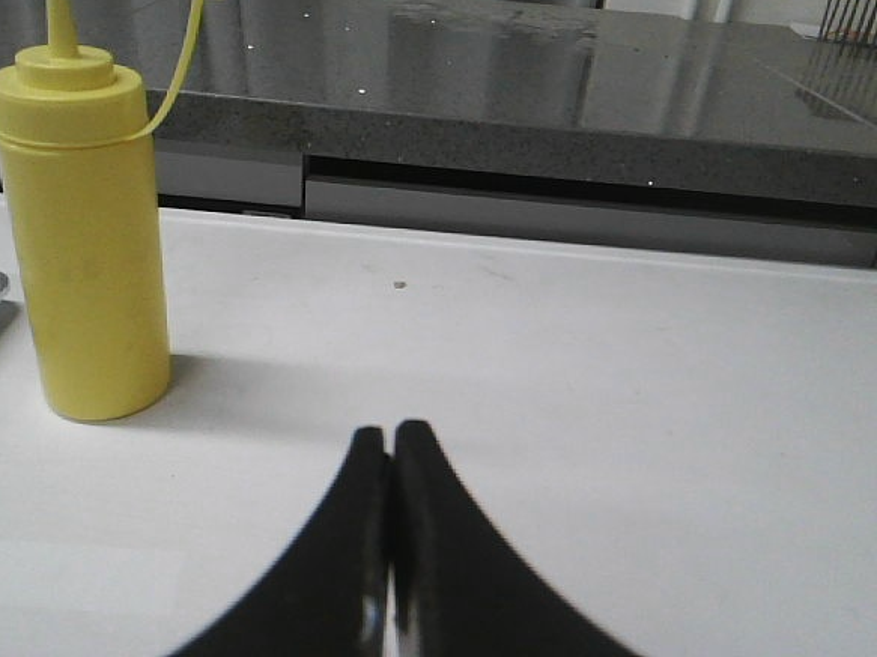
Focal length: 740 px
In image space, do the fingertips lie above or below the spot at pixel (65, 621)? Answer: In the image, the fingertips are above the spot at pixel (65, 621).
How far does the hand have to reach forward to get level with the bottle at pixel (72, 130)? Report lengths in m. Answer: Roughly 0.200 metres ahead of the tips.
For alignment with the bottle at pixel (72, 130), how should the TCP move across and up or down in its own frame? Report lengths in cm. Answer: The gripper should go 13.1 centimetres to the left and 2.2 centimetres up.
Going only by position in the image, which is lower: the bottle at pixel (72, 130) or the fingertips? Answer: The fingertips are lower in the image.
